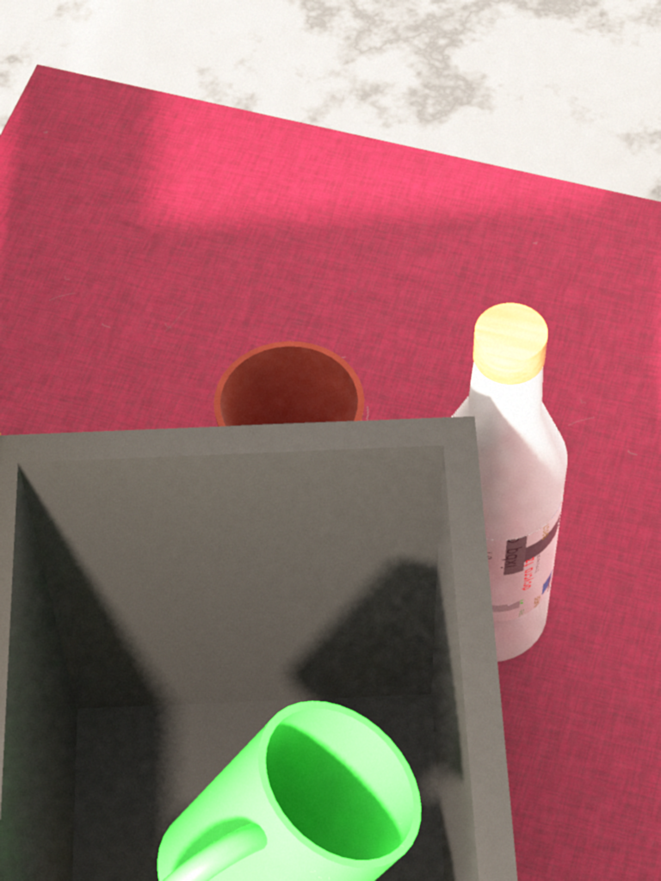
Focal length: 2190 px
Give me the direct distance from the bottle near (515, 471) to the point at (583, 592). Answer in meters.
0.17 meters.
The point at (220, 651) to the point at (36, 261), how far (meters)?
0.31 meters.
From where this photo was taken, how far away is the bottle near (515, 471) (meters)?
0.95 meters.
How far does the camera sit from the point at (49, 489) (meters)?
0.91 meters.
